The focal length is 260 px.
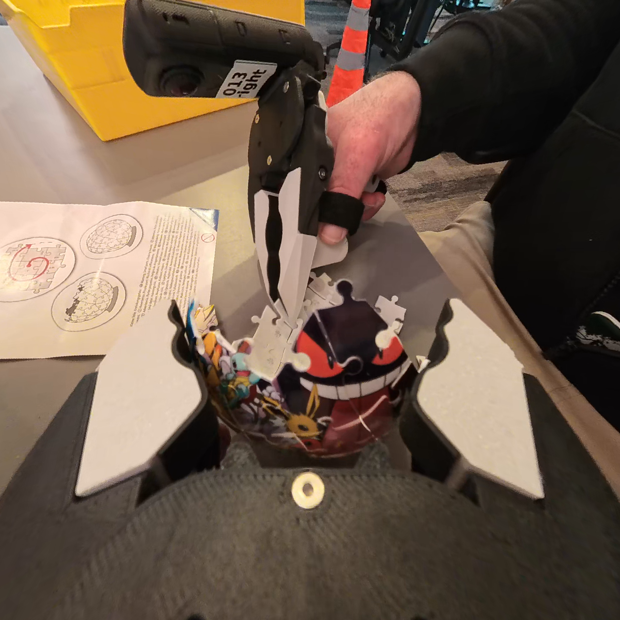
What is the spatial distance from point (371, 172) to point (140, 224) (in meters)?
0.207

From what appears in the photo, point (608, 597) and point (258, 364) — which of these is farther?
point (258, 364)

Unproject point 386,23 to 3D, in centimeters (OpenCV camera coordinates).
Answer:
(59.1, -221.0, 200.6)

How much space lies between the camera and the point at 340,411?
0.272ft

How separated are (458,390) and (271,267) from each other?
0.512 feet

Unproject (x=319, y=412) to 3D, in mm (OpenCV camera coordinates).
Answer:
(3, 33, 83)

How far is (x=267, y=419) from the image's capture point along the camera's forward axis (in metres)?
0.089

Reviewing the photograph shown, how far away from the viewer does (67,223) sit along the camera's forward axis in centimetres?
23.2

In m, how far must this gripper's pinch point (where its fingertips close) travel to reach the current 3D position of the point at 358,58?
1.398

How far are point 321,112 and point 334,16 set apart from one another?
3570 mm

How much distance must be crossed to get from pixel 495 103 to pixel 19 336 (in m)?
0.402

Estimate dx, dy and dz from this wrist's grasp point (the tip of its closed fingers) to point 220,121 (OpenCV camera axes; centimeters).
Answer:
(-11.5, -23.0, 18.9)

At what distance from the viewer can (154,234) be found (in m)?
0.236

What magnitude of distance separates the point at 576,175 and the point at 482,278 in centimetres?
10.7

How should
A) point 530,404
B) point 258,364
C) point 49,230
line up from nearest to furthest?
1. point 530,404
2. point 258,364
3. point 49,230

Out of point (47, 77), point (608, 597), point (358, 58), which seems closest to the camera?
point (608, 597)

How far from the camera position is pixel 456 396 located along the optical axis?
7.1cm

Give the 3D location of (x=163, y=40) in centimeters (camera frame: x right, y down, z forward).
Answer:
(-6.9, -12.6, 12.2)

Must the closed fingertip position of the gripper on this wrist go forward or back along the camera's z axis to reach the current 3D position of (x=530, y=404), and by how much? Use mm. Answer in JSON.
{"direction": "back", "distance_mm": 74}

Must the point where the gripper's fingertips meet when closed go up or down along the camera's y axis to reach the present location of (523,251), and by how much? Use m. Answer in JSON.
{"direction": "up", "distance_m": 0.047}

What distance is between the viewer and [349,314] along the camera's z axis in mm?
81

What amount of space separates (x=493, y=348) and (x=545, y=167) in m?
0.264

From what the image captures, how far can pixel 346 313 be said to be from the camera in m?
0.081

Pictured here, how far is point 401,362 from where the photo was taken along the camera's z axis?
0.277ft

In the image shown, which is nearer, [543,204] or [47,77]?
[543,204]

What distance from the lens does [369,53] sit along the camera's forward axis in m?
2.005

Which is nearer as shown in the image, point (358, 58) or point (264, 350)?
point (264, 350)
